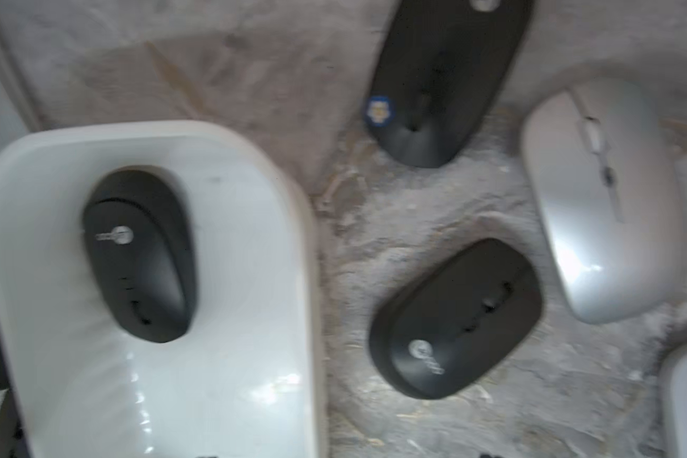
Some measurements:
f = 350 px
Q1. What gripper opening do I need for the black mouse at (140, 259)?
1: 0.015 m
2: 0.061 m
3: 0.030 m
A1. 2

Q2. Guess how far the black mouse at (140, 259) is from the lens.
1: 1.052 m
2: 0.345 m
3: 0.602 m
4: 0.197 m
A2. 4

Q3. Okay, and how long is the black mouse at (140, 259)?
1: 0.096 m
2: 0.143 m
A3. 1

